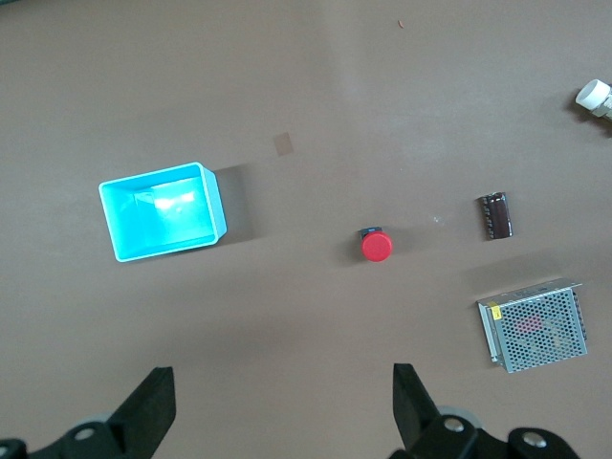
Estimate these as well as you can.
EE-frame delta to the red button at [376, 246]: right by 10 centimeters / up by 2 centimeters / forward by 31 centimeters
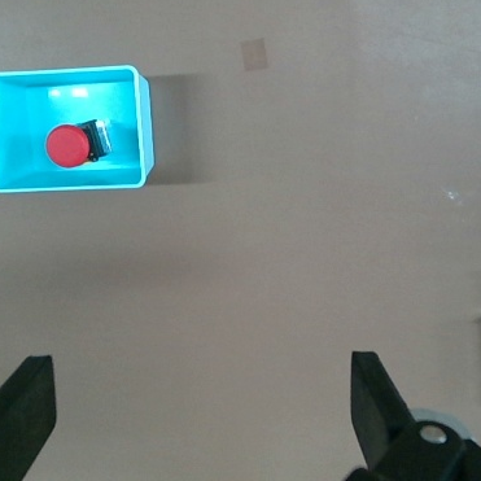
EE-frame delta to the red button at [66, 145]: left by 14 centimeters / up by 6 centimeters / forward by 28 centimeters
